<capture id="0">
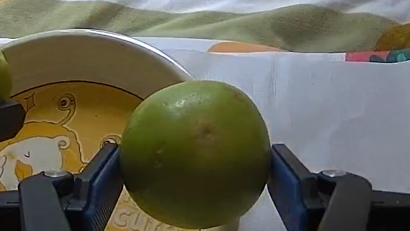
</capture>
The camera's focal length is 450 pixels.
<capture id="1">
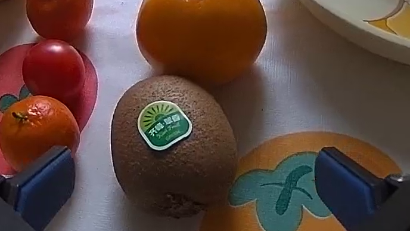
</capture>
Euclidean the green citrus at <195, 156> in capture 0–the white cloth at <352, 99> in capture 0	150 mm
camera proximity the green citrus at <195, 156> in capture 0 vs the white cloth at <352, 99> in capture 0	the green citrus
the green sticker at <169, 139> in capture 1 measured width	17 mm
